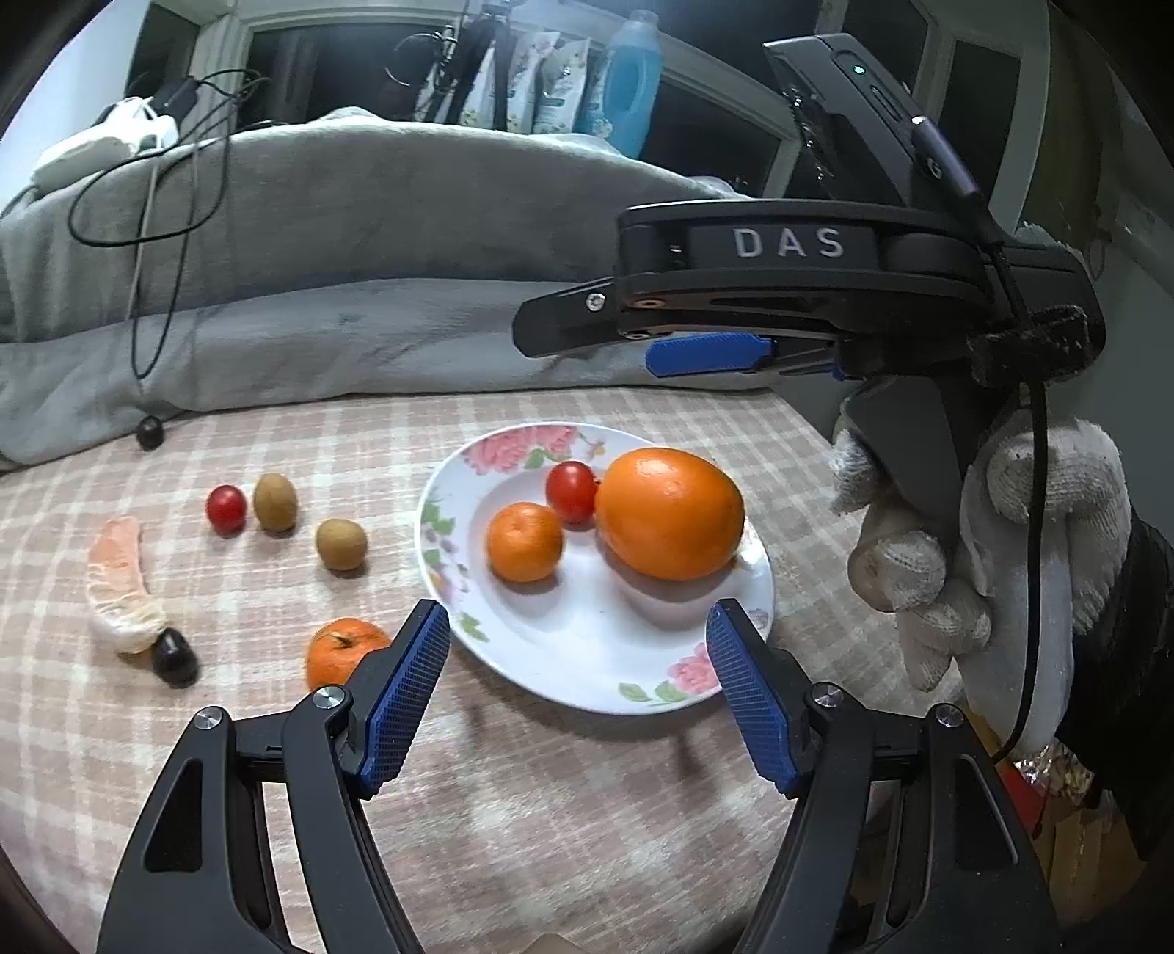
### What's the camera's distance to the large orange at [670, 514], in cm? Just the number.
19.6

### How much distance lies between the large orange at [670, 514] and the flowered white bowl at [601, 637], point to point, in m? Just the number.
0.064

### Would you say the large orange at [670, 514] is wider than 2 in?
yep

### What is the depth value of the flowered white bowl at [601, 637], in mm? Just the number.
198

